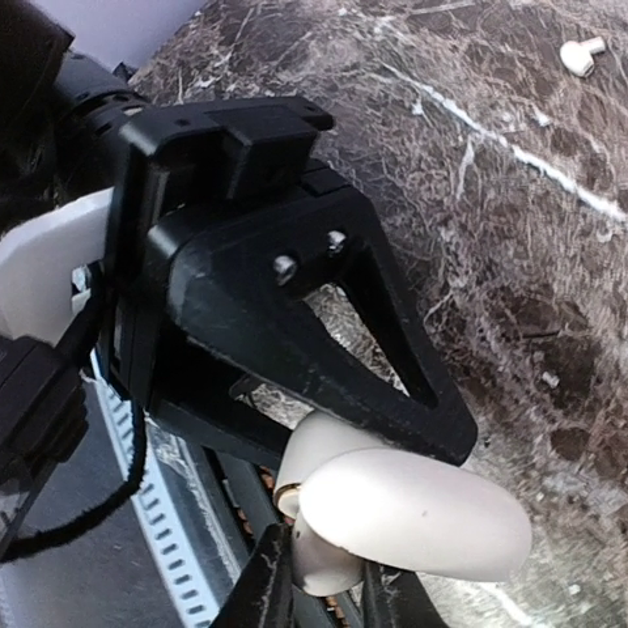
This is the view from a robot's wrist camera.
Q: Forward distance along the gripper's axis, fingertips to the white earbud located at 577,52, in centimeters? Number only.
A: 16.4
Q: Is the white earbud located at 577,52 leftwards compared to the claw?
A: no
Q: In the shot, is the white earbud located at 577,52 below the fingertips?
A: no
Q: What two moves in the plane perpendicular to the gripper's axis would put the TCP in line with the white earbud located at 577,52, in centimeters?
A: right by 13.2 and up by 13.3
